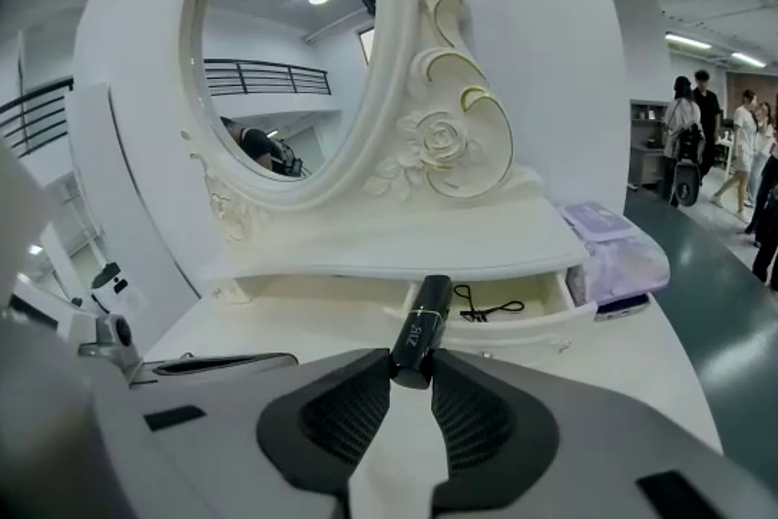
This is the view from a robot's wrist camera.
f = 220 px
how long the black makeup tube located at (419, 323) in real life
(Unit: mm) Roughly 67 millimetres.
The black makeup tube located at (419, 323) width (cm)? Looks like 2.2 centimetres.
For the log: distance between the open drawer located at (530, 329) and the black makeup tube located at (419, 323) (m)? Estimated: 0.084 metres.
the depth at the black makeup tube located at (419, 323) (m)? Roughly 0.116 metres from the viewpoint.
